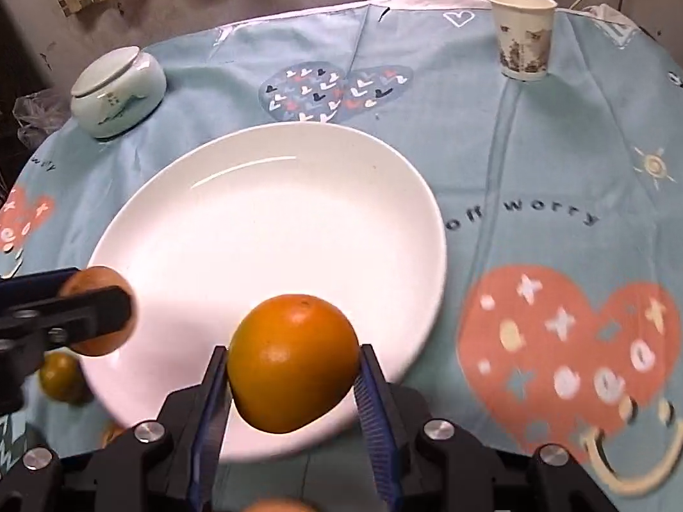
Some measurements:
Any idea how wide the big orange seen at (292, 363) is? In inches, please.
Approximately 1.5 inches

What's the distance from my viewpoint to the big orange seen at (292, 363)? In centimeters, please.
Approximately 9.8 centimeters

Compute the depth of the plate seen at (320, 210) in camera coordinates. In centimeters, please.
Approximately 28.4 centimeters

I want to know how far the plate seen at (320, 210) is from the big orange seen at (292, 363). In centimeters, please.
Approximately 19.7 centimeters

